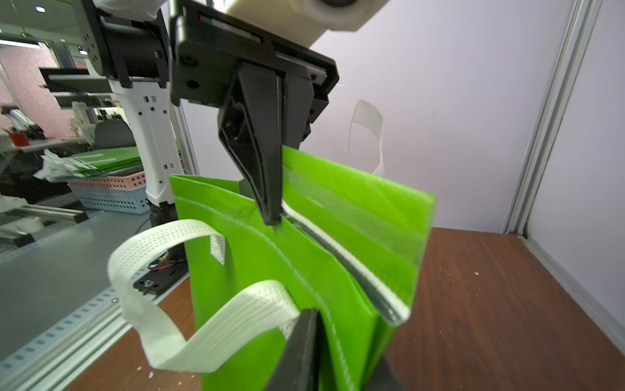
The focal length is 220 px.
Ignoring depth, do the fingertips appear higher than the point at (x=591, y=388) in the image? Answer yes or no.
Yes.
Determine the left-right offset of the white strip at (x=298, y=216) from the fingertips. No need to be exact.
1 centimeter to the left to line up with the white strip at (x=298, y=216).
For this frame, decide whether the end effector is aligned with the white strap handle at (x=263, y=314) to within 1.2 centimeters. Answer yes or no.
No
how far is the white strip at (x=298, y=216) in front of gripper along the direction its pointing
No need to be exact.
2 centimeters from the fingertips.
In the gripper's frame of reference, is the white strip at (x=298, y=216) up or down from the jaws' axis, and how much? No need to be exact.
In the gripper's frame, the vertical correction needed to align with the white strip at (x=298, y=216) is 4 centimeters up.
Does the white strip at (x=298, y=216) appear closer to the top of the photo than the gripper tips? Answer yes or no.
Yes.
